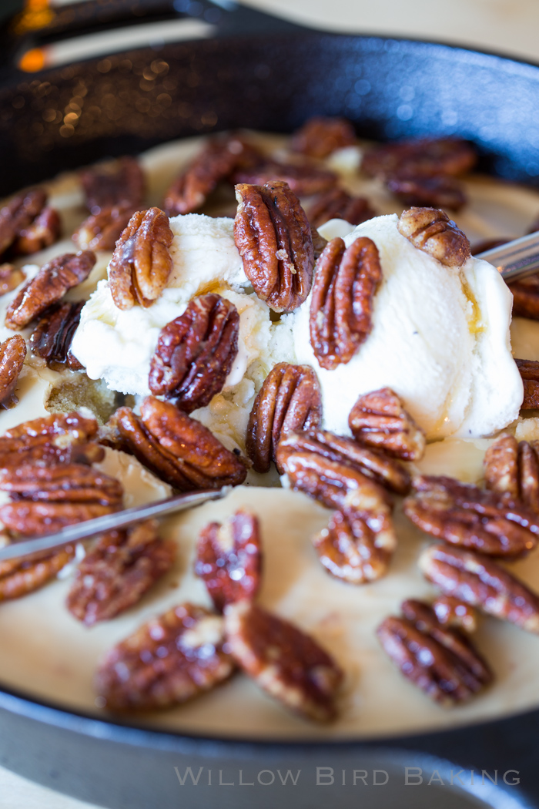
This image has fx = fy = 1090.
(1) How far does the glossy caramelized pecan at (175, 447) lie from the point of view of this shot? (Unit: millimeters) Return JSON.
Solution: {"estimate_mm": 235}
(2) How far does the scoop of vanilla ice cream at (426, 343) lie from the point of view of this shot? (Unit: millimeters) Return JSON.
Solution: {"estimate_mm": 237}
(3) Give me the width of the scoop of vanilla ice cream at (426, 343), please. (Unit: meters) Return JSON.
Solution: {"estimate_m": 0.05}
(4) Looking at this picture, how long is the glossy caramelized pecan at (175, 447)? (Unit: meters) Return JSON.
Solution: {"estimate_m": 0.03}
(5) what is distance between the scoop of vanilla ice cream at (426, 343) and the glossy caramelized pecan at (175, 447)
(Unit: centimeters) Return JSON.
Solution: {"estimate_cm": 6}
